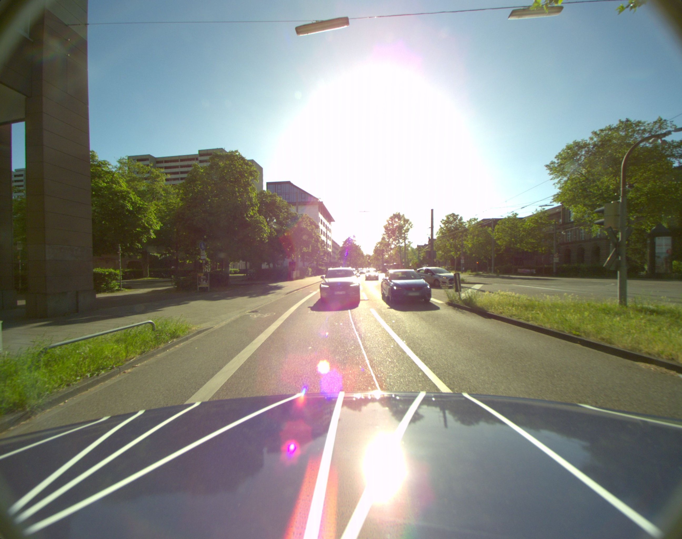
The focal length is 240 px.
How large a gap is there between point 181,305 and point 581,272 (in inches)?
1709

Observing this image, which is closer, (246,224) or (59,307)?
(59,307)

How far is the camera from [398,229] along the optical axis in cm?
4235

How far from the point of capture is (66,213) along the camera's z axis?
308 inches

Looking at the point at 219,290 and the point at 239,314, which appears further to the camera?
the point at 219,290

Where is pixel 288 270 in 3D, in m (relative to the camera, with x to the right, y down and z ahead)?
(-6.72, -0.14, 29.71)

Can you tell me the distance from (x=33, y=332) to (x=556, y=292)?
19.4 meters

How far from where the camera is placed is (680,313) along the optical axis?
6236 millimetres

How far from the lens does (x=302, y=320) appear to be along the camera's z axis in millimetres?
8030

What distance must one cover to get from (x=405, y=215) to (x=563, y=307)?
39.0 meters

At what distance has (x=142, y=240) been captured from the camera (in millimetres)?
21440

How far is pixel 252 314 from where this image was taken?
9700mm

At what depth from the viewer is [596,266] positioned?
2941cm

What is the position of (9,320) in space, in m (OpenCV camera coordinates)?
(-10.58, 1.54, 7.61)

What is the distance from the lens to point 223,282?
20108mm

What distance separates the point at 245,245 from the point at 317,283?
8.99 meters

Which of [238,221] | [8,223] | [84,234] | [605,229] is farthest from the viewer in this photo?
[238,221]

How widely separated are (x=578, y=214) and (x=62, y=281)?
45.9 meters

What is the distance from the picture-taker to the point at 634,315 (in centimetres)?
641

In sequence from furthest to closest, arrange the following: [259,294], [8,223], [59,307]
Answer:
[259,294] → [8,223] → [59,307]

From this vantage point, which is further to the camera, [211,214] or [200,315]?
[211,214]

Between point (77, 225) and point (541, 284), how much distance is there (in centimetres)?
2453

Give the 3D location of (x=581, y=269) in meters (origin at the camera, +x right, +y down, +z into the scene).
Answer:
(31.35, -0.37, 31.42)
